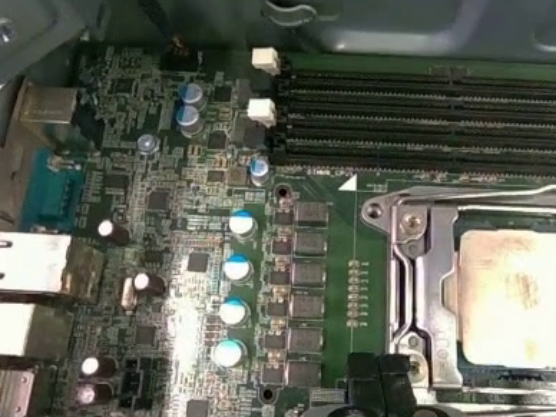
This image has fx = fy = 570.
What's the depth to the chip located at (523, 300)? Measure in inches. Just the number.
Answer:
7.0
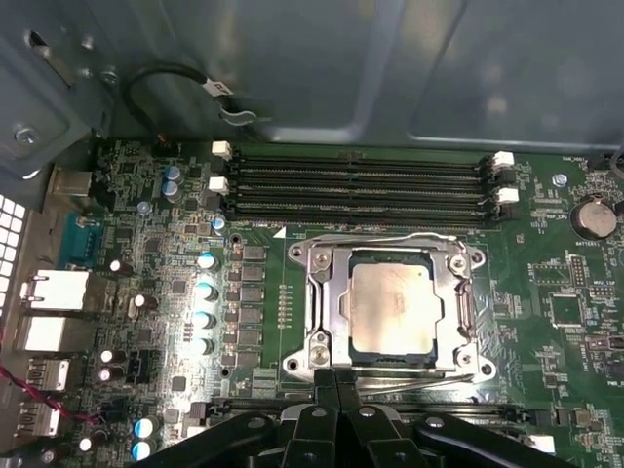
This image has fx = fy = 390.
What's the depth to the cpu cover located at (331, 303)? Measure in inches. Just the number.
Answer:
7.4
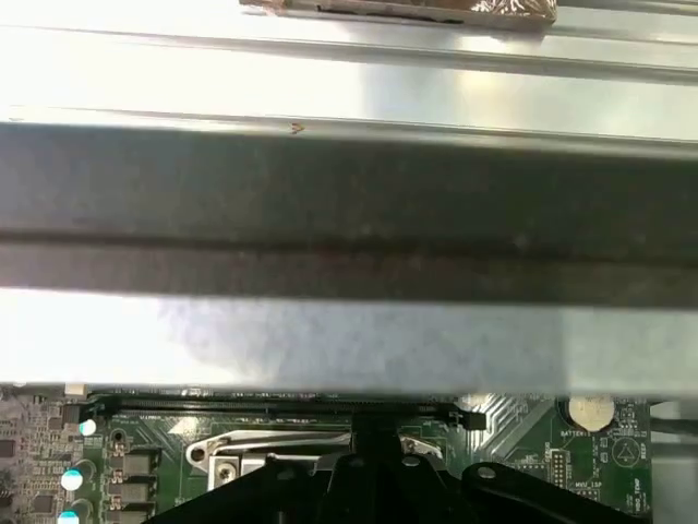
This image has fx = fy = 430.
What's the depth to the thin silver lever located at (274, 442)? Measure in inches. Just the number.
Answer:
6.7
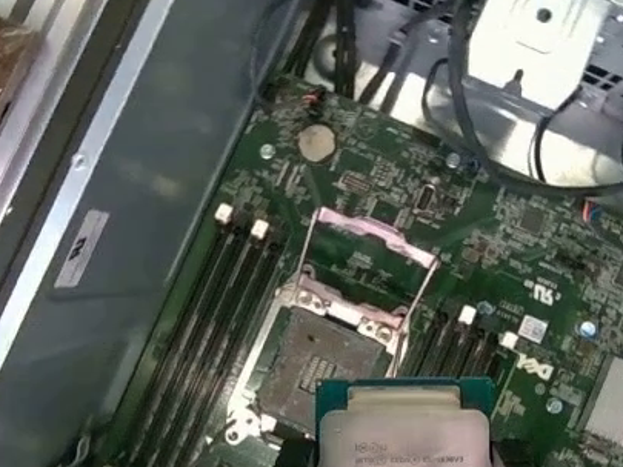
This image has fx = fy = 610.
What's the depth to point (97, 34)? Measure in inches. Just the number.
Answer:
7.5
